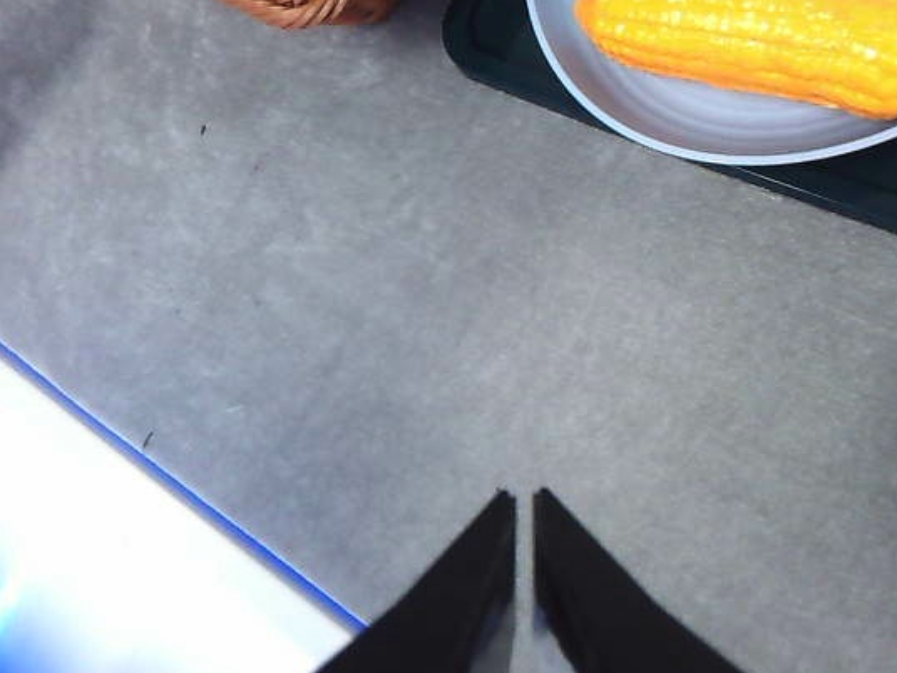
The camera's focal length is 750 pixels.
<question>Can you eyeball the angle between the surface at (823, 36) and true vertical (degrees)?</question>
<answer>about 66 deg</answer>
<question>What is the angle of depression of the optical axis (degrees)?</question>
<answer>about 62 deg</answer>
